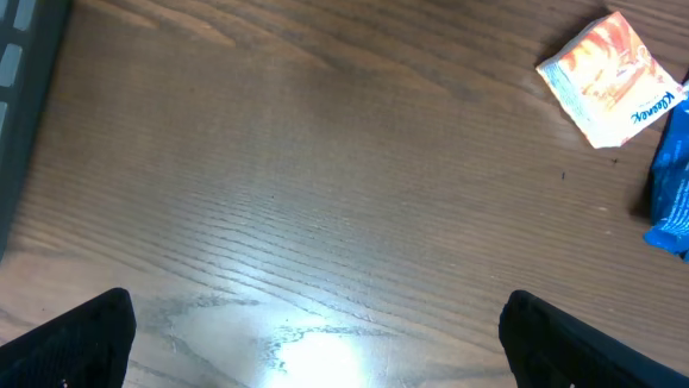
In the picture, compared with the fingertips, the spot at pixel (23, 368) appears lower.
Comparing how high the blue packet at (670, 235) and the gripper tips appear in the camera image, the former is higher.
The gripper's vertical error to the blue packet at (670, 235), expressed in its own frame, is 8.8 cm down.
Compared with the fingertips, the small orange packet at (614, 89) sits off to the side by 19.7 cm to the right.
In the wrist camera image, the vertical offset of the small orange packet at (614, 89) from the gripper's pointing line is 1.2 cm up.
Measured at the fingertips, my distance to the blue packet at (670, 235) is 31.4 cm.
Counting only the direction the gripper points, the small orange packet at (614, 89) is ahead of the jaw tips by 17.9 cm.
